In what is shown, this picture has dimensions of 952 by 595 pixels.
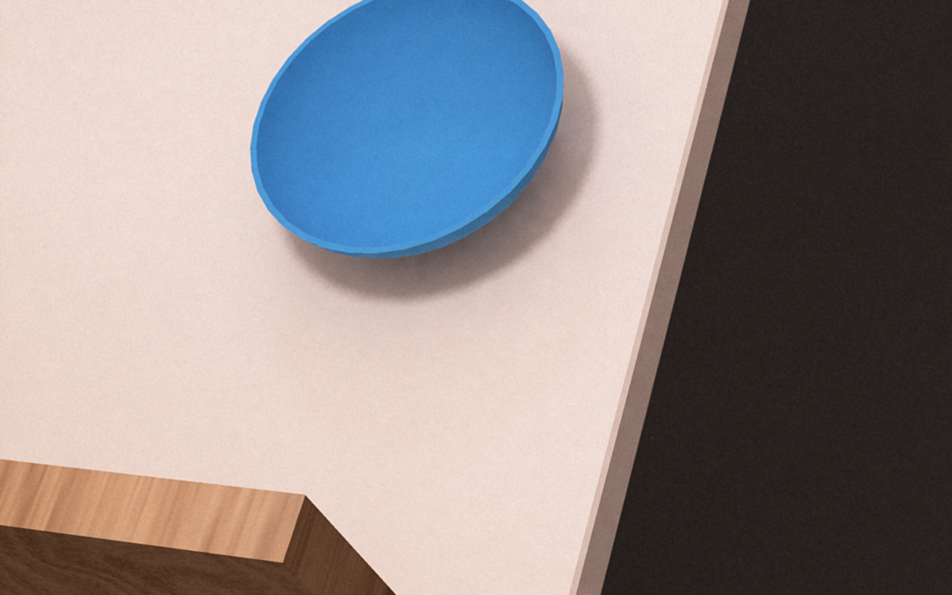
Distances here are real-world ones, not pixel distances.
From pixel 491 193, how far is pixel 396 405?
0.104 m

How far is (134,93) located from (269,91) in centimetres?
11.0

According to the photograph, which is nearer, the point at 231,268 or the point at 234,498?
the point at 234,498

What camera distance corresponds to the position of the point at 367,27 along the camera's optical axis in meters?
0.910

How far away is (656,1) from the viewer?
0.897 meters

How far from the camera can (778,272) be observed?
1.526m

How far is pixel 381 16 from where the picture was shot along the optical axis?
2.981ft

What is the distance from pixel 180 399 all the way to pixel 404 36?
193mm

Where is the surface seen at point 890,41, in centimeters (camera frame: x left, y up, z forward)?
(-33.0, 20.4, 160.4)

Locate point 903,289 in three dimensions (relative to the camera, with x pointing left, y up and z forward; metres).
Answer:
(-0.315, 0.006, 1.483)

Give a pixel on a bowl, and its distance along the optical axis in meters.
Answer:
(407,123), 0.903 meters

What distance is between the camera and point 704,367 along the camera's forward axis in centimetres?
150.5

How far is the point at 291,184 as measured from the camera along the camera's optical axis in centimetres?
88.5

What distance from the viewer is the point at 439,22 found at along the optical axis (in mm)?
906

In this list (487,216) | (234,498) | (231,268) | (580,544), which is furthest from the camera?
(231,268)

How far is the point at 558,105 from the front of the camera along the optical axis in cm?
83.6

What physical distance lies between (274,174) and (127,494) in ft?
1.110

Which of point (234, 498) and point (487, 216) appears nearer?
point (234, 498)
